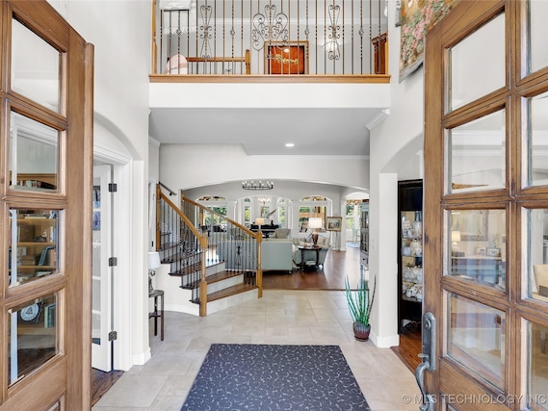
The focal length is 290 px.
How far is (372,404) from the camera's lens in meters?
2.51

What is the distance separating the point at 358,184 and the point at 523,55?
5214mm

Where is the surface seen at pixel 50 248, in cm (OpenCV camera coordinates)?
(-81, 16, 103)

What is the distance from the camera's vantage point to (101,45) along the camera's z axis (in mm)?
2318

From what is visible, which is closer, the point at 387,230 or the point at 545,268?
the point at 545,268

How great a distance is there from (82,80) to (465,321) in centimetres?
168

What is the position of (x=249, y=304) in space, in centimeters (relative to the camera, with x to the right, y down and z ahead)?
(-43, 174, 506)

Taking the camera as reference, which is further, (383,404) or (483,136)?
(383,404)

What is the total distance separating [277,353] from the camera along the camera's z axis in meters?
3.38

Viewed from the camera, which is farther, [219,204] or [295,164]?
[219,204]

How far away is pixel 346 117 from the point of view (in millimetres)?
3663

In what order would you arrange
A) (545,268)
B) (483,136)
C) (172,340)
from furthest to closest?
(172,340)
(483,136)
(545,268)

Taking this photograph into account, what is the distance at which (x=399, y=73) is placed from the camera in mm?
3013

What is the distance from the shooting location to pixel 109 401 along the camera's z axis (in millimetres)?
2482

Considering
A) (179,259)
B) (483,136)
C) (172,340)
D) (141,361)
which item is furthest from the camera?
(179,259)

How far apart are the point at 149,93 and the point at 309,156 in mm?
3348

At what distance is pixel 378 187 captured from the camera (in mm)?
3605

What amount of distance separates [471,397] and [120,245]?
303 centimetres

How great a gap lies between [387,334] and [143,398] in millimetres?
2766

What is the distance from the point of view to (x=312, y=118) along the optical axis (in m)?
3.69

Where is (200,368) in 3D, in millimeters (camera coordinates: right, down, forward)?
(-775, 1719, 3041)

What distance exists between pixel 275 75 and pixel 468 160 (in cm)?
268

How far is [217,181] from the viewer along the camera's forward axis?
5928 mm
